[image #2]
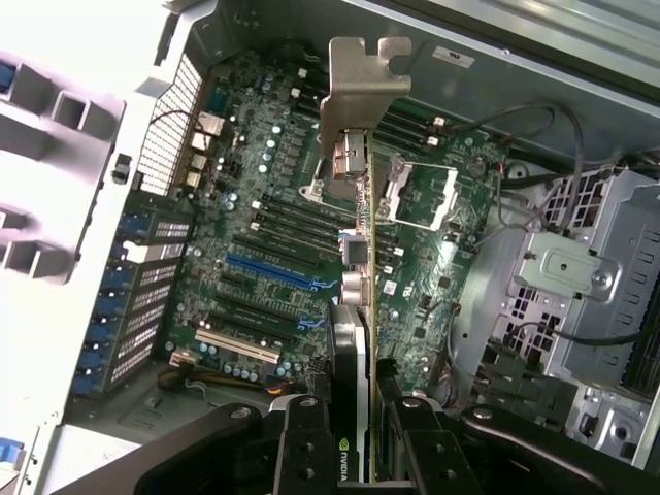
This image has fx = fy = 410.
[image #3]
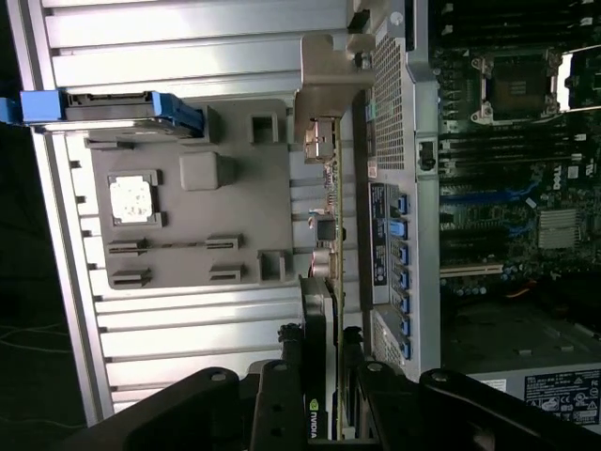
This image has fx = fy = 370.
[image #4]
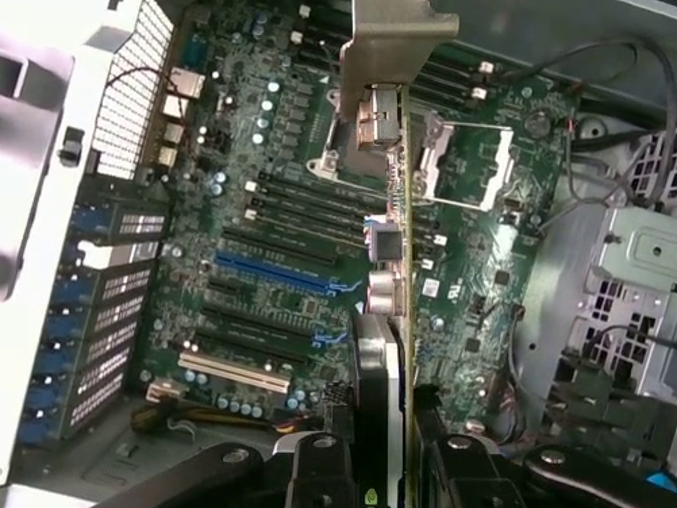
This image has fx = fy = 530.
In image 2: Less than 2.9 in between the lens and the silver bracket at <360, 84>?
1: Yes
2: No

2: No

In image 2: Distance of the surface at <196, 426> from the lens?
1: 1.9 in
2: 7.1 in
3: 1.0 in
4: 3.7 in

4: 3.7 in

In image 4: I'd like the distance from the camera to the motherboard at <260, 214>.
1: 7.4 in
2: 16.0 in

2: 16.0 in

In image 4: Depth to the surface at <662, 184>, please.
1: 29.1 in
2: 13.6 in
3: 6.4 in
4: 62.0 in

2: 13.6 in

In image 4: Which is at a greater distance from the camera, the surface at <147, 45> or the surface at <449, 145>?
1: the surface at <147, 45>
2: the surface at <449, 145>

2: the surface at <449, 145>

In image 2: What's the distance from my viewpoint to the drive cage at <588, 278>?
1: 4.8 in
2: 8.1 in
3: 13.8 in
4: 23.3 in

3: 13.8 in

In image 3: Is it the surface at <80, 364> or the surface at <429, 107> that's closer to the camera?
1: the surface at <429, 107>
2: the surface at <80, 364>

1: the surface at <429, 107>

